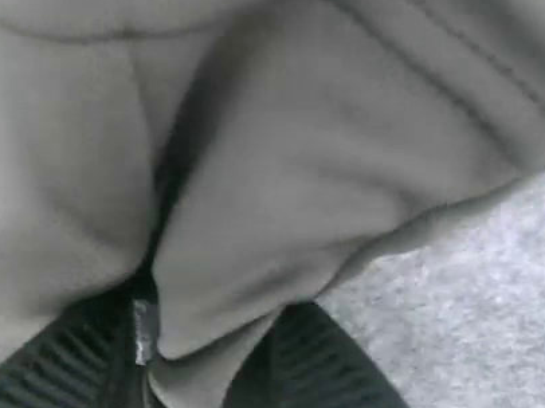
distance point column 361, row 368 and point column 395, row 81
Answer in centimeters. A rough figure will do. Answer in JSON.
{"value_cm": 5}
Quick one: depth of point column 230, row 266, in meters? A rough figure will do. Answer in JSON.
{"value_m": 0.11}
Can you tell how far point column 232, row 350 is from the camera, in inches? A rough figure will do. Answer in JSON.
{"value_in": 4}
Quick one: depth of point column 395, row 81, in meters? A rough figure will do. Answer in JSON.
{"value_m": 0.10}
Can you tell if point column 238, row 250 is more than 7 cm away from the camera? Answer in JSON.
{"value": true}
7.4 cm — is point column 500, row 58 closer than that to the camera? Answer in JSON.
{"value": false}
